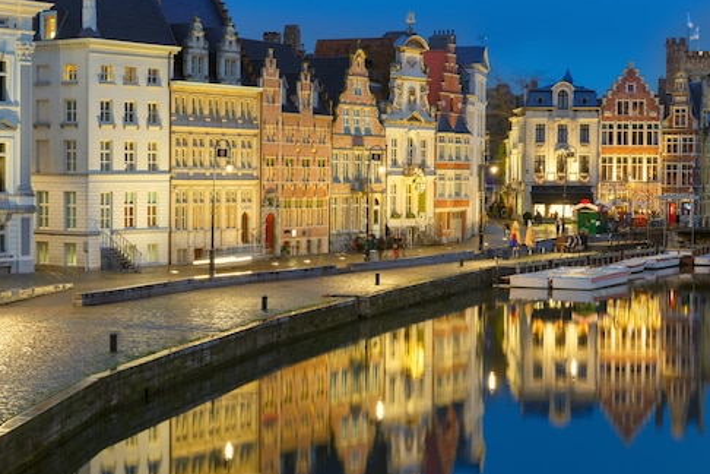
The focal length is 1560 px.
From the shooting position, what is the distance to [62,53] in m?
56.6

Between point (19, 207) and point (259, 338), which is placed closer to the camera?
point (259, 338)

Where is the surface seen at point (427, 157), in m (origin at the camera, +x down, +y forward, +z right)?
(-4.02, 78.61, 3.65)

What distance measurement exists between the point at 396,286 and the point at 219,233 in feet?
34.5

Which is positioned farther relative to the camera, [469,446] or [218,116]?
[218,116]

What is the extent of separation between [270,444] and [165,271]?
79.9ft

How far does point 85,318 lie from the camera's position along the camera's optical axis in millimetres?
41125

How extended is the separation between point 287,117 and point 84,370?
1408 inches

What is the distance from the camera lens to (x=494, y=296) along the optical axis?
63.1 metres

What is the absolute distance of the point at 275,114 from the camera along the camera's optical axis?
66.2 metres

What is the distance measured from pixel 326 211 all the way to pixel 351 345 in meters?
24.5

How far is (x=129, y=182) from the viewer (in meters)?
58.2

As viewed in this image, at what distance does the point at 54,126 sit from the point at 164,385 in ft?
80.4

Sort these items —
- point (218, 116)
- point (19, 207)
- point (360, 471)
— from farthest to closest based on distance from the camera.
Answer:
1. point (218, 116)
2. point (19, 207)
3. point (360, 471)

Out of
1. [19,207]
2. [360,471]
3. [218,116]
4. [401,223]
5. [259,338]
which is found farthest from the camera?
[401,223]

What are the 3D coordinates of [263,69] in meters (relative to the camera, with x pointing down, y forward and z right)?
(-7.01, 65.25, -3.82)

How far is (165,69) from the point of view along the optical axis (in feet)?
195

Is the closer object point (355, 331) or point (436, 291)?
point (355, 331)

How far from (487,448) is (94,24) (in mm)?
29059

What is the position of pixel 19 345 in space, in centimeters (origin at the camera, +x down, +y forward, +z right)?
(248, 3540, -763)

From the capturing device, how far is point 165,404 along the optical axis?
34180mm

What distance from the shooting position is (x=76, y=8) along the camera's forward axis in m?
57.0

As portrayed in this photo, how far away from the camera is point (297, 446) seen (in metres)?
32.8
